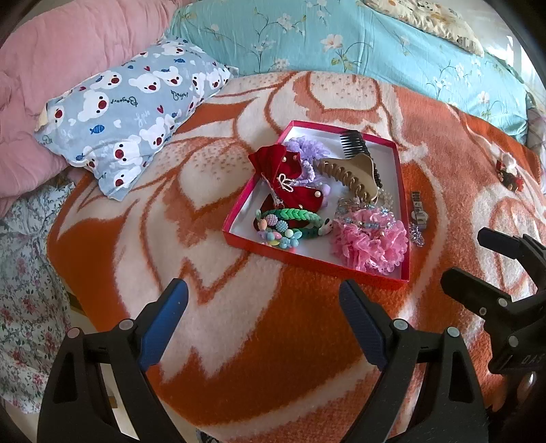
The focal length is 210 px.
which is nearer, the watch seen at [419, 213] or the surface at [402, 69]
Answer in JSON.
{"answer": "watch seen at [419, 213]"}
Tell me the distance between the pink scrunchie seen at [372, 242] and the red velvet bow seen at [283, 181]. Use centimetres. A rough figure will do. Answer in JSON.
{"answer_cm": 13}
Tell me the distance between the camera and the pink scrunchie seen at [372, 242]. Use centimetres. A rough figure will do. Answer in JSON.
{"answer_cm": 20}
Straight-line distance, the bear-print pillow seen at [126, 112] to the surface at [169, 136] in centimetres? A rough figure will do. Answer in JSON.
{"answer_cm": 14}
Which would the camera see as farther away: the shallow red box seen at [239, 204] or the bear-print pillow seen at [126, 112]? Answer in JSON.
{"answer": "bear-print pillow"}
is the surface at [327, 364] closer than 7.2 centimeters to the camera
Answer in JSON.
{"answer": false}
